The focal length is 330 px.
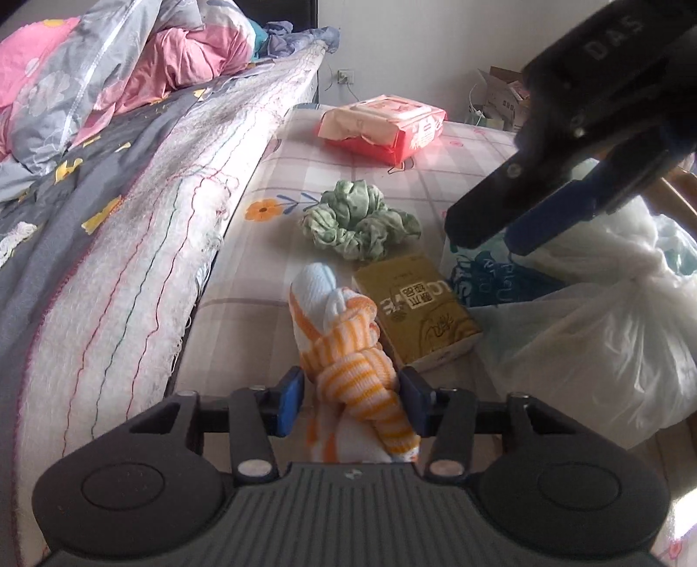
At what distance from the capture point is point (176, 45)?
0.572 metres

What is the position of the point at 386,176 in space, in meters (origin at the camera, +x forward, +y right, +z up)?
(0.357, 0.039, 0.140)

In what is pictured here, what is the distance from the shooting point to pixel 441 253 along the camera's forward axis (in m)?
0.265

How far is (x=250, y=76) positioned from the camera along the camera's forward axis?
0.661 m

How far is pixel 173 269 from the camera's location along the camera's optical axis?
0.166 meters

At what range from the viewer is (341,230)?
245 millimetres

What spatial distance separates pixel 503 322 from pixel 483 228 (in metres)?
0.090

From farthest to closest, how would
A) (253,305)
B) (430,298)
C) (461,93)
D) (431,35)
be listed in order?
(461,93) → (431,35) → (253,305) → (430,298)

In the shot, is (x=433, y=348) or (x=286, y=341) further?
(x=286, y=341)

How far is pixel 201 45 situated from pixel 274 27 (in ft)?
2.730

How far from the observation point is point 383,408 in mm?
118

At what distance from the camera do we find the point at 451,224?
117 millimetres

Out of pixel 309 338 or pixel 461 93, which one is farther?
pixel 461 93

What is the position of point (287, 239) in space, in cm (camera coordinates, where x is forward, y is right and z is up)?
(26.5, -5.4, 4.9)

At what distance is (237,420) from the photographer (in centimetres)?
7.8

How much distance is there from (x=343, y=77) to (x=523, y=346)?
1.893 m

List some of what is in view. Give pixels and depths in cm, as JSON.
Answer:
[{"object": "tied plastic bag", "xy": [609, 332], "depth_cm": 12.9}, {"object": "checked sheet", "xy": [270, 301], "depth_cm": 22.5}, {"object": "gold box", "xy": [418, 305], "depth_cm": 19.1}, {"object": "green scrunchie", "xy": [357, 220], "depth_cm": 26.6}]

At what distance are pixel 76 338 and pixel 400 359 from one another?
17.1 centimetres
